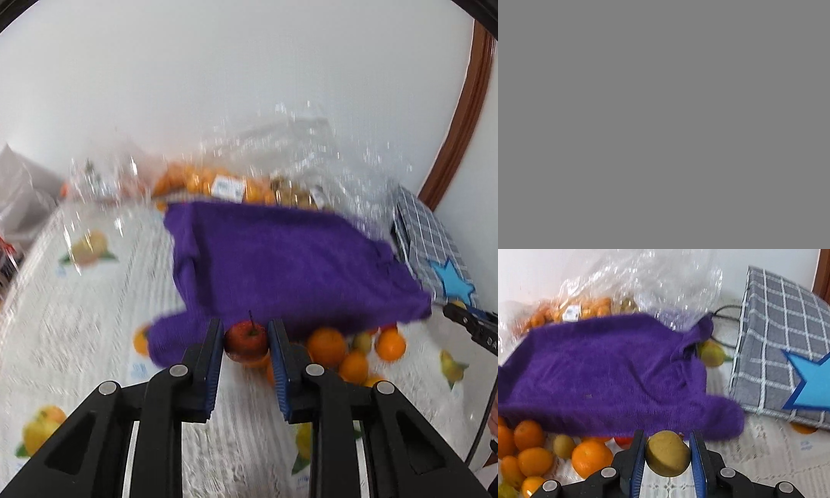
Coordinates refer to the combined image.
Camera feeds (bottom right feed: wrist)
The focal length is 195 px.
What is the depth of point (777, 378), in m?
0.212
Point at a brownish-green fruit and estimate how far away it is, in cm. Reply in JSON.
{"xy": [668, 453], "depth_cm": 9.6}
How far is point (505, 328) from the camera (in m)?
0.341
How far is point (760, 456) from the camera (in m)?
0.168
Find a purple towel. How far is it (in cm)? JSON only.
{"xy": [607, 373], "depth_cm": 25.8}
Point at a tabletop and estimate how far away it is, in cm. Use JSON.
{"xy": [806, 472], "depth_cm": 14.7}
